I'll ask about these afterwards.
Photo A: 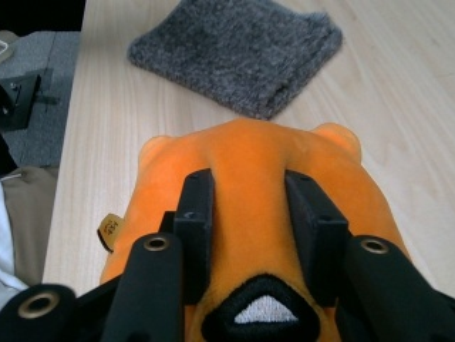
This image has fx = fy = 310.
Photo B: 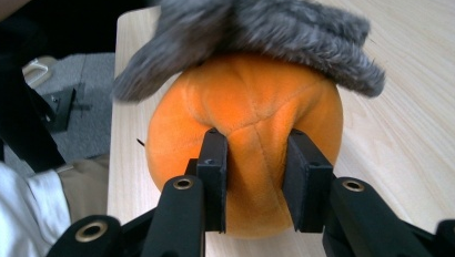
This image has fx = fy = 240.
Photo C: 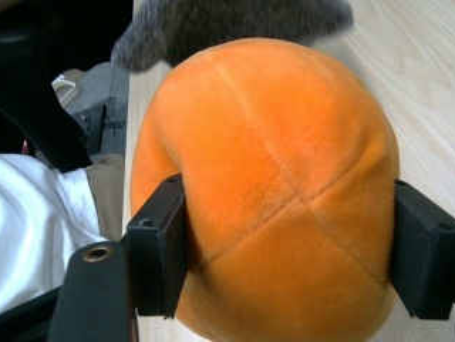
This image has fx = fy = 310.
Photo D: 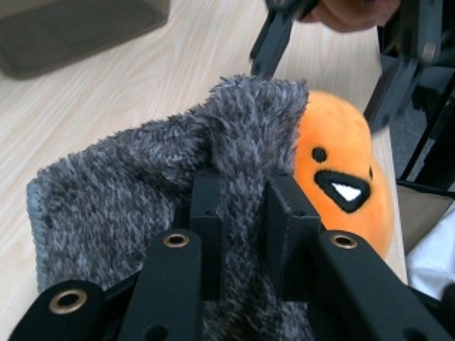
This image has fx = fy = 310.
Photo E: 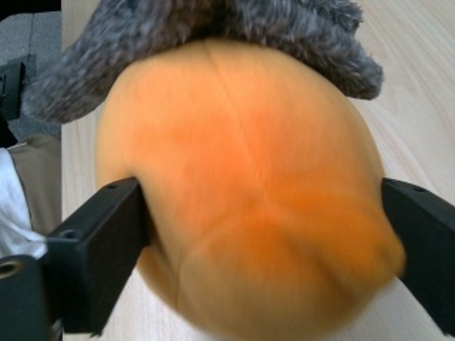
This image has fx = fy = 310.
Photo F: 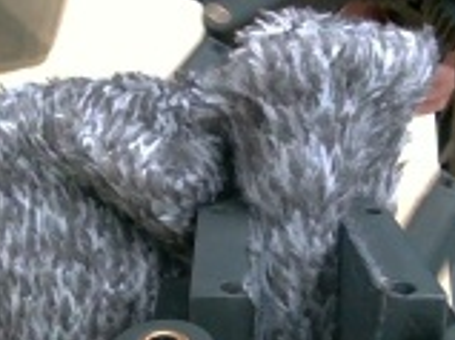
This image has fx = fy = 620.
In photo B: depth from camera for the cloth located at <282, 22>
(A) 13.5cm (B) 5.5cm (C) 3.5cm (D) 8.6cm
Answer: (D) 8.6cm
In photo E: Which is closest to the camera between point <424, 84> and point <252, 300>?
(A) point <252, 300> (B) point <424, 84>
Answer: (A) point <252, 300>
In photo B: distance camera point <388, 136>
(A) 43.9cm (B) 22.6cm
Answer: (B) 22.6cm
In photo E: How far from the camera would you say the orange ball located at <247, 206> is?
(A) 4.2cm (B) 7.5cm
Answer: (B) 7.5cm
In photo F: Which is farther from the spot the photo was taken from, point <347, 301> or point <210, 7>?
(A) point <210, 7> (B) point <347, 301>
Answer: (A) point <210, 7>
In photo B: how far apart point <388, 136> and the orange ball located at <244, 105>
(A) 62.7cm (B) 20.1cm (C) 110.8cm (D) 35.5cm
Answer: (B) 20.1cm
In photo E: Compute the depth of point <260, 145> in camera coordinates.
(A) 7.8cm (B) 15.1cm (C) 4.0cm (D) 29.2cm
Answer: (A) 7.8cm
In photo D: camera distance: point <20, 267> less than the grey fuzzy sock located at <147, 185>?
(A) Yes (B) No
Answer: (B) No
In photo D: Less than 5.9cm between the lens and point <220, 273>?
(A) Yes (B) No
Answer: (B) No
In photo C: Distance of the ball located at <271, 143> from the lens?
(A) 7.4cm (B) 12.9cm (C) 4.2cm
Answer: (A) 7.4cm
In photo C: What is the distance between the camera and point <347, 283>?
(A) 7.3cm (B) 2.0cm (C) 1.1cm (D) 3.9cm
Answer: (A) 7.3cm
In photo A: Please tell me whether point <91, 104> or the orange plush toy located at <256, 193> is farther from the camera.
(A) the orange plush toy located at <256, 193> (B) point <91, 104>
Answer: (B) point <91, 104>
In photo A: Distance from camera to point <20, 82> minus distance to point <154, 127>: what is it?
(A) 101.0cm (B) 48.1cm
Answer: (A) 101.0cm
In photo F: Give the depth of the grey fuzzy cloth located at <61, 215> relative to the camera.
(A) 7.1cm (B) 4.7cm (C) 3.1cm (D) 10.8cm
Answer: (D) 10.8cm
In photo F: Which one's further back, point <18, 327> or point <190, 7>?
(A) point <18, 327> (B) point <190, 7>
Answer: (B) point <190, 7>
